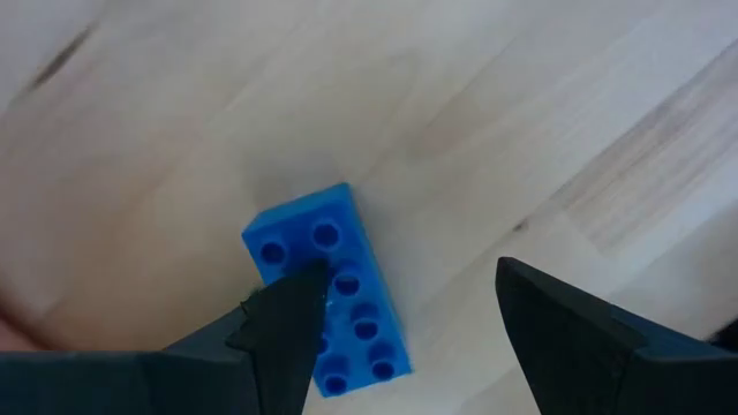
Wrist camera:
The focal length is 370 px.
Right or left: which way to slide the gripper toward the blue block near (x=308, y=229)?
[A] right [B] left
[B]
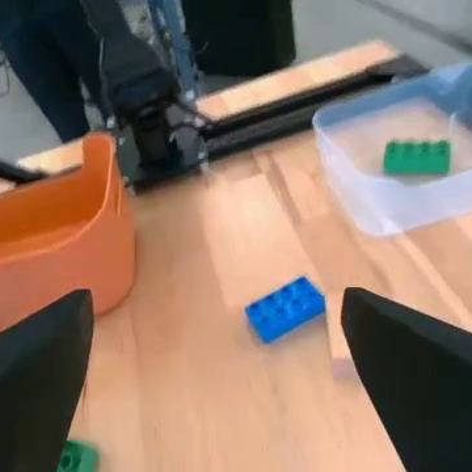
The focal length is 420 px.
Right or left: which way to slide the gripper toward the blue block near (x=293, y=306)?
[A] right [B] left
[A]
